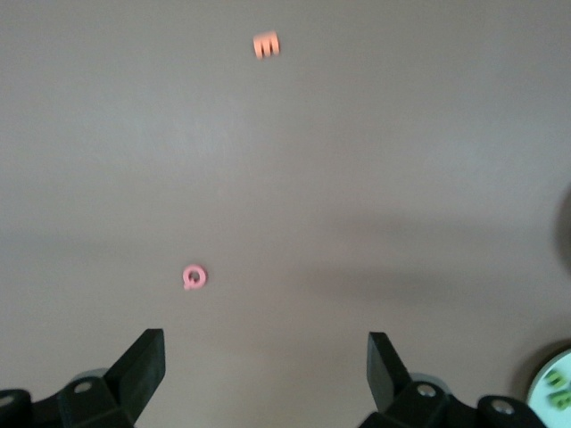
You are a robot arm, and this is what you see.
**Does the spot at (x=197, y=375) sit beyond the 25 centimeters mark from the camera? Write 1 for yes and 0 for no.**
1

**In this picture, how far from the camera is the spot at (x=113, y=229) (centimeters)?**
48.2 centimeters

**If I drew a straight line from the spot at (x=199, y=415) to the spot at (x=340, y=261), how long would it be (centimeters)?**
32.4 centimeters

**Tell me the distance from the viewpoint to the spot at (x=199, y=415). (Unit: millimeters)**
527 millimeters

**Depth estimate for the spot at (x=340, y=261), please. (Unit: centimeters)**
48.3 centimeters

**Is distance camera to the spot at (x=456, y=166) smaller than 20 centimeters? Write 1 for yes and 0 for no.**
0

